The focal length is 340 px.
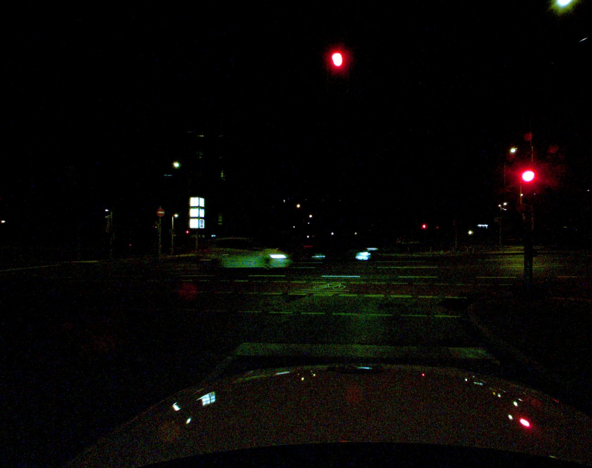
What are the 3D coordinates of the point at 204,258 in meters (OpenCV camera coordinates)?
(-4.08, 1.13, 16.62)

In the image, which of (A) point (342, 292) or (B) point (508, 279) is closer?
(A) point (342, 292)

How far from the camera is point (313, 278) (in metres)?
12.8

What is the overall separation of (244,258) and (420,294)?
9.28 metres

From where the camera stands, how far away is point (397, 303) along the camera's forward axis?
770 cm

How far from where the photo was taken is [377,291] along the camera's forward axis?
9.46 metres

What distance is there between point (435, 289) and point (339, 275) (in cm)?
444

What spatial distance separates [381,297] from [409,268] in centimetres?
774

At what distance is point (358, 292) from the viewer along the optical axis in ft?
30.8

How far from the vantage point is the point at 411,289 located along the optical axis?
967cm

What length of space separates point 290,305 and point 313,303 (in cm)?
53

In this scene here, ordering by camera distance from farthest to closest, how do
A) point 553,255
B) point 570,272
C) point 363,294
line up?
1. point 553,255
2. point 570,272
3. point 363,294

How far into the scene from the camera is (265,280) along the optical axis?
41.5ft

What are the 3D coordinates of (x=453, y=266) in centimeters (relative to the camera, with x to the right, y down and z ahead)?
(771, 159, 1581)

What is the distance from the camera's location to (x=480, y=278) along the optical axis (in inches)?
461

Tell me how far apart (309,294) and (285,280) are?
3.18 metres

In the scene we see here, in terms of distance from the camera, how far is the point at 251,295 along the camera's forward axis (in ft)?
30.8

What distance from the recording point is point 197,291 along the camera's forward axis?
1022cm

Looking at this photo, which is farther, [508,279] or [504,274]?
[504,274]

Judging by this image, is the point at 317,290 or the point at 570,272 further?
the point at 570,272

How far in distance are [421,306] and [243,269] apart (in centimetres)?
1093

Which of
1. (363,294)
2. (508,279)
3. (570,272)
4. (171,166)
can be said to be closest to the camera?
(363,294)

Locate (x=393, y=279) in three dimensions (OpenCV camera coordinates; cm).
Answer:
(358, 165, 1216)
